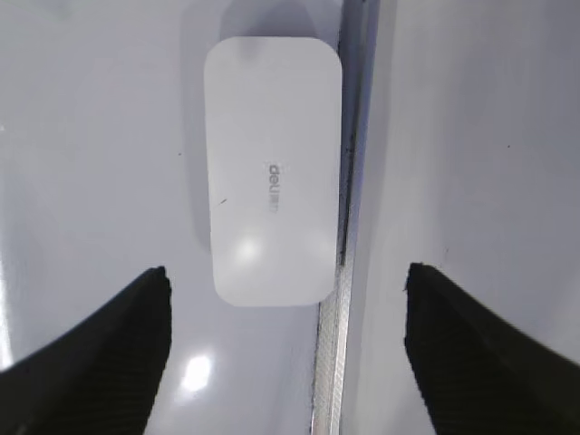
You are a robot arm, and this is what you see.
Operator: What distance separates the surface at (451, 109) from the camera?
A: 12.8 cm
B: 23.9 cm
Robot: B
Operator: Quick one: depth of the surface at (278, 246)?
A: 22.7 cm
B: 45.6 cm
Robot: A
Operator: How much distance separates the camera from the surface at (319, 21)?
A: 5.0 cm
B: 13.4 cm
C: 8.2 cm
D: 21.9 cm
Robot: D
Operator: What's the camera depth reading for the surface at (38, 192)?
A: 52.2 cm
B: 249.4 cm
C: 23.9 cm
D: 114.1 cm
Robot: C
